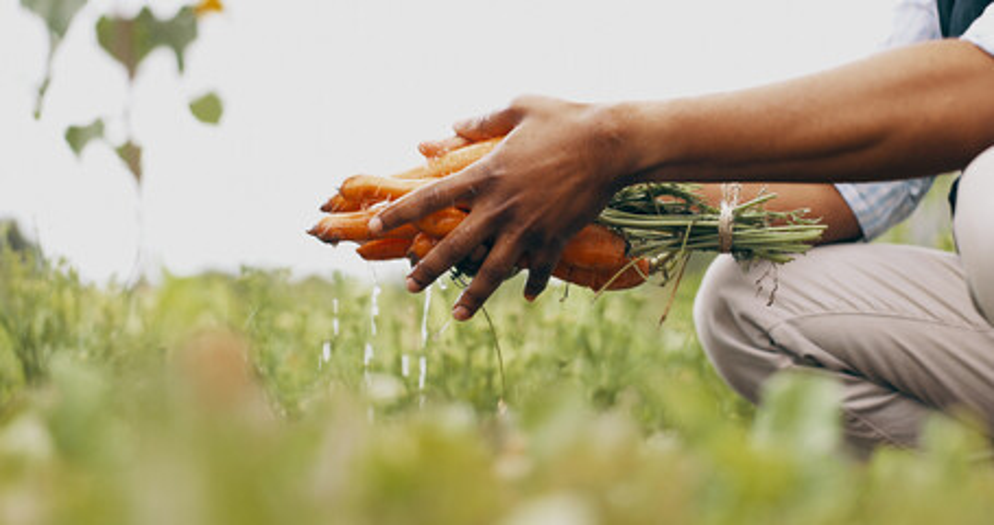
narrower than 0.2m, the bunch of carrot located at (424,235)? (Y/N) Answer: Y
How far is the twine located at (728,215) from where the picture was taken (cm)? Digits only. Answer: 99.7
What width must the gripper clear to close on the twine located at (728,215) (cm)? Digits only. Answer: 0.9
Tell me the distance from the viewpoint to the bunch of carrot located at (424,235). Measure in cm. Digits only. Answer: 96.2
